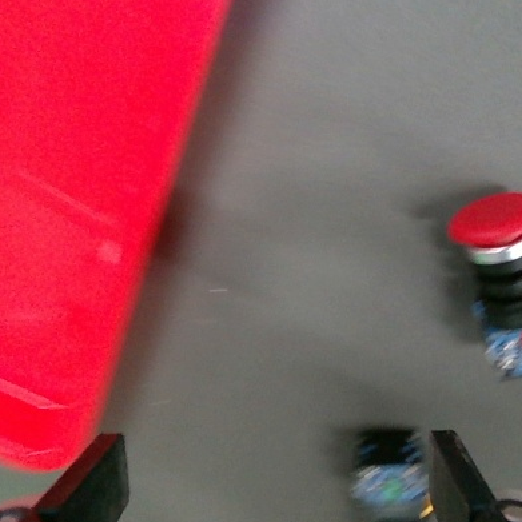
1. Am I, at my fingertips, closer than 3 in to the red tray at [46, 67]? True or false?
False.
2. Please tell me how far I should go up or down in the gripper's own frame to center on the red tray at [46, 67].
Up by 5.8 in.
